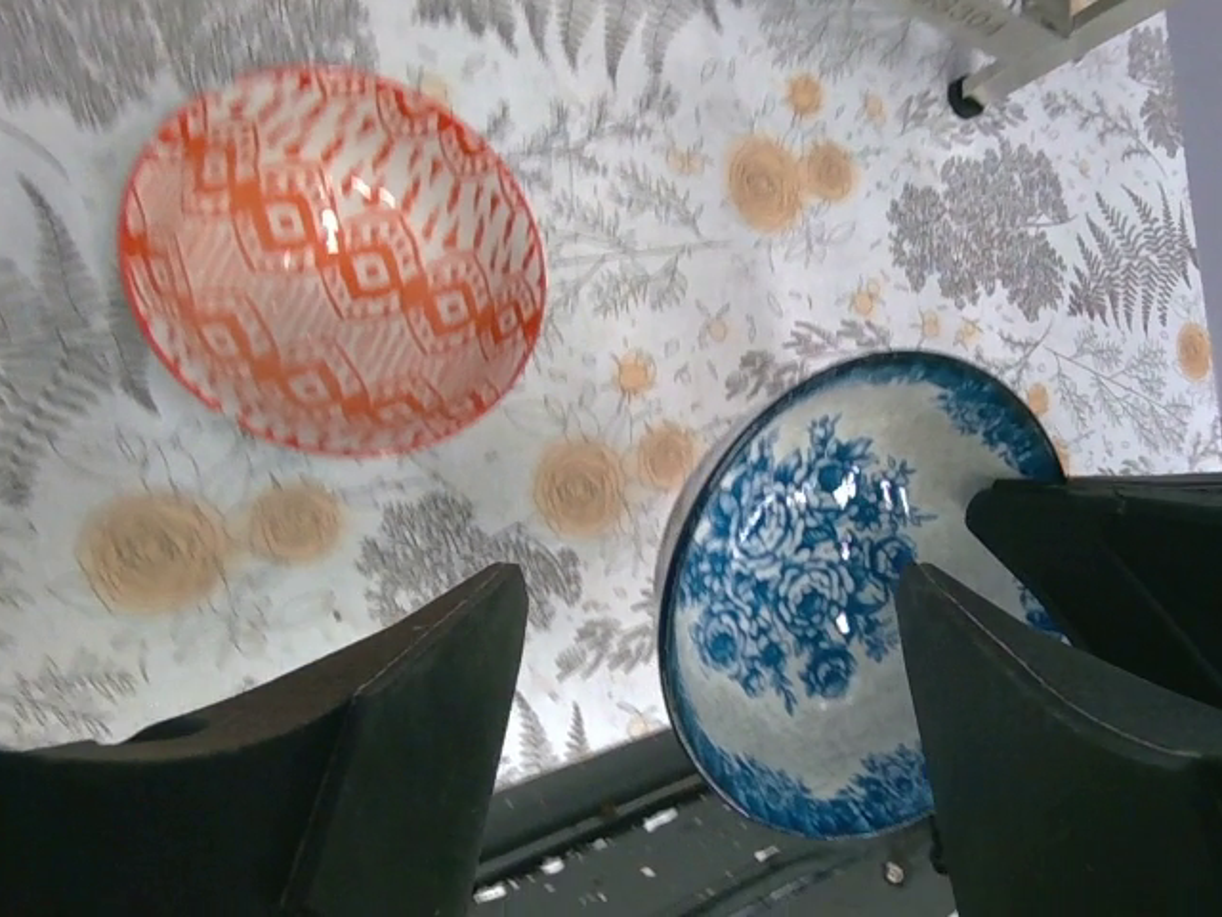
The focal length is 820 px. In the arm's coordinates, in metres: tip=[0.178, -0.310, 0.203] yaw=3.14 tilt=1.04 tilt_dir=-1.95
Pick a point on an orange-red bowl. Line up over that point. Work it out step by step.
Orange-red bowl: at (333, 256)
Spot straight below the gripper: (451, 541)
Offset right in the image ≈ -0.045 m
Offset up in the image ≈ 0.100 m
Image right, in the arm's axes = (cos(yaw), sin(yaw)) = (cos(3.14), sin(3.14)) = (-1.000, 0.002)
Image up, in the arm's axes = (-sin(yaw), cos(yaw)) = (-0.002, -1.000)
Move = offset right * image right + offset up * image up = -0.045 * (-1.000, 0.002) + 0.100 * (-0.002, -1.000) = (0.045, -0.100) m
Target = tip + move = (0.178, -0.310) + (0.045, -0.100) = (0.223, -0.410) m
Length of the move = sqrt(0.045^2 + (-0.100)^2) = 0.110 m
Already lined up (within 0.02 m)? 0.110 >= 0.02, so no
